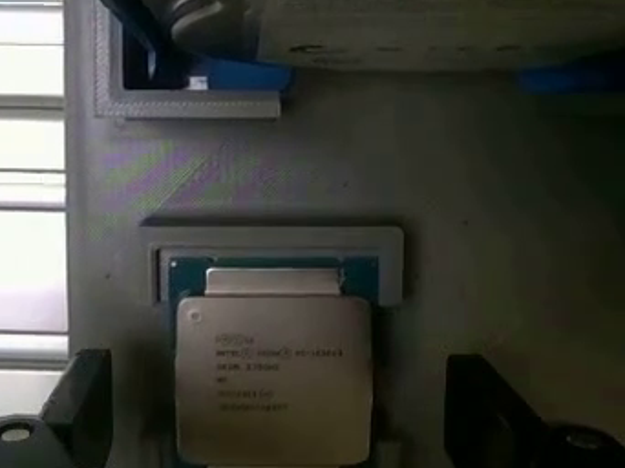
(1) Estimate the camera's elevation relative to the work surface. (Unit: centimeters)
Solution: 16.7
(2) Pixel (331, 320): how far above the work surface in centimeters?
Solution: 1.5
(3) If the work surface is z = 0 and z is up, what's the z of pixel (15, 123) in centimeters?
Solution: 0.0
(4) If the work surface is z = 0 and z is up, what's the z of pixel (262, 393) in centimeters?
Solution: 1.6
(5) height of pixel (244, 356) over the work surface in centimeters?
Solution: 1.6
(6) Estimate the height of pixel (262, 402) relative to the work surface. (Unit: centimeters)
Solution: 1.7
